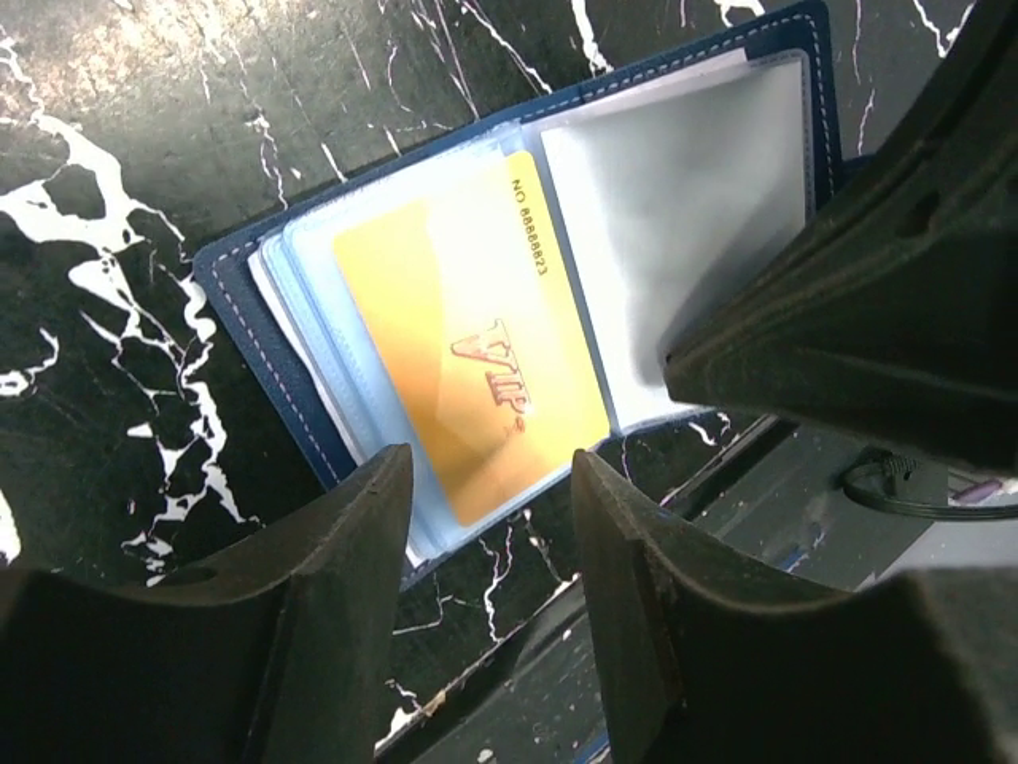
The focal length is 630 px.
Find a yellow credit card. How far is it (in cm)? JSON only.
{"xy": [457, 279], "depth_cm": 14.9}
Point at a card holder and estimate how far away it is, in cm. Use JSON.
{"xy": [323, 374], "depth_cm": 14.3}
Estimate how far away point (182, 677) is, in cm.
4.9
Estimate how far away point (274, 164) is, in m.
0.135
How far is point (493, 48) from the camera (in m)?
0.151
